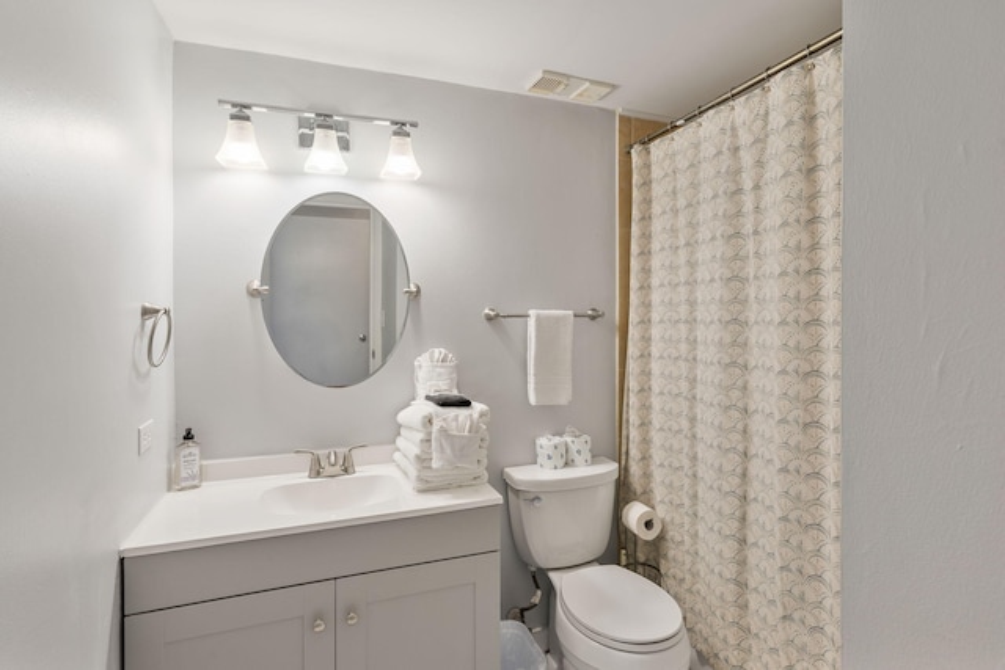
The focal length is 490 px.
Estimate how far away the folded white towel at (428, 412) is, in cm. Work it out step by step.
Edge pixels: (396, 415), (488, 418)
Physical span ~ 31.1 cm
Span in pixels = sqrt((488 - 396)**2 + (418 - 415)**2) = 92 px
Distance = focal length * physical span / span in pixels = 490 * 31.1 / 92 = 165.6 cm
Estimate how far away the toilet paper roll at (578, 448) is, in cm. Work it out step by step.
Edge pixels: (578, 434), (578, 467)
Physical span ~ 13.6 cm
Span in pixels = 467 - 434 = 33 px
Distance = focal length * physical span / span in pixels = 490 * 13.6 / 33 = 201.9 cm
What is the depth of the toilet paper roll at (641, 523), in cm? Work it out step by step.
Edge pixels: (623, 507), (660, 534)
Physical span ~ 18.2 cm
Span in pixels = sqrt((660 - 623)**2 + (534 - 507)**2) = 46 px
Distance = focal length * physical span / span in pixels = 490 * 18.2 / 46 = 193.9 cm
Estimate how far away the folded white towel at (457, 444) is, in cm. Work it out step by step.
Edge pixels: (457, 412), (457, 468)
Physical span ~ 18.2 cm
Span in pixels = 468 - 412 = 56 px
Distance = focal length * physical span / span in pixels = 490 * 18.2 / 56 = 159.2 cm
